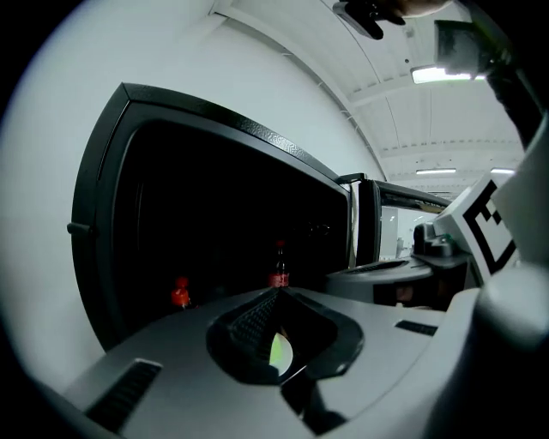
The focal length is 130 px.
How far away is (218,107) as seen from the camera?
0.089m

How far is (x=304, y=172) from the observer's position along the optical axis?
159mm

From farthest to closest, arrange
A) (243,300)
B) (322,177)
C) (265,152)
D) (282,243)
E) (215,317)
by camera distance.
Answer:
(282,243), (322,177), (265,152), (243,300), (215,317)

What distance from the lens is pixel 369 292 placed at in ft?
0.271

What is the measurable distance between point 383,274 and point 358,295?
2.7cm

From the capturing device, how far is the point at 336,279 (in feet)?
0.343

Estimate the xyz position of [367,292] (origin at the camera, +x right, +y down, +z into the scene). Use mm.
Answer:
(73, 58, 83)

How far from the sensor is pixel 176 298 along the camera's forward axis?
6.56 inches

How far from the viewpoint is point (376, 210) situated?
0.214m

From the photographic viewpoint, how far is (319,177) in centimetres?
18.1

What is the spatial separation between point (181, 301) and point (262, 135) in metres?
0.274

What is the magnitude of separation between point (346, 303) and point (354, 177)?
0.789 feet

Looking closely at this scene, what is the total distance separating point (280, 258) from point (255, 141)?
11.23 inches

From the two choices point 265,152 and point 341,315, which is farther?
point 265,152

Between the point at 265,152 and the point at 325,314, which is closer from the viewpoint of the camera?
the point at 325,314

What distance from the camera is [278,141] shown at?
0.132 meters

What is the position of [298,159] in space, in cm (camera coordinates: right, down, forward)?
(2.7, -7.8, 15.3)
